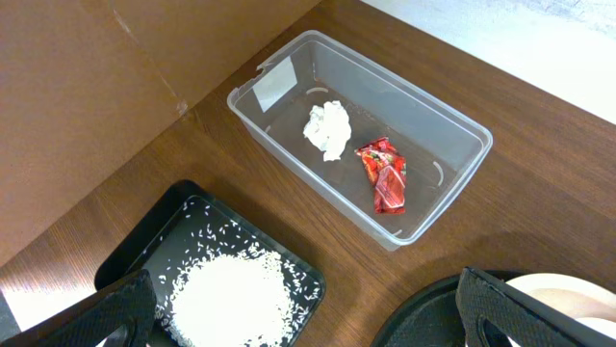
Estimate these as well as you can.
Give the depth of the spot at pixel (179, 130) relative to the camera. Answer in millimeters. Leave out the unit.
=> 551
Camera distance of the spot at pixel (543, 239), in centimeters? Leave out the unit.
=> 41.4
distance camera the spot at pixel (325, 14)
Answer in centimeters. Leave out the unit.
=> 64.6
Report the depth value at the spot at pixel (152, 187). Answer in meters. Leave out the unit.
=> 0.507
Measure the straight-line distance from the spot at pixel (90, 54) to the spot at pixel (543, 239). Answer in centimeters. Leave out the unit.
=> 63.5
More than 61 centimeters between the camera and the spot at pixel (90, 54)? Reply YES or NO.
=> NO
